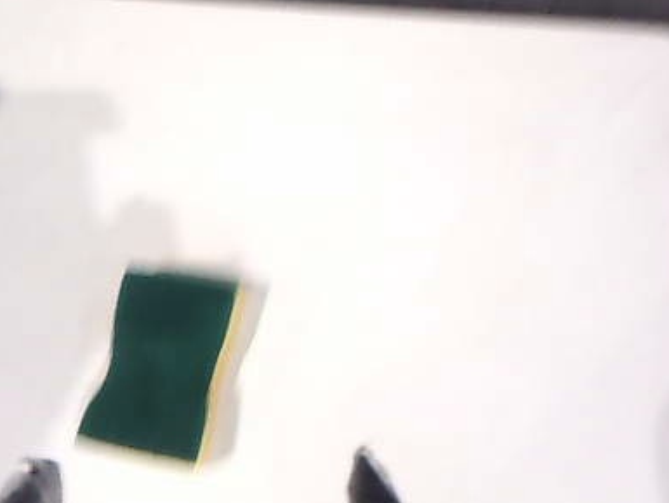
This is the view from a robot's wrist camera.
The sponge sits 14 in from the gripper's fingertips.
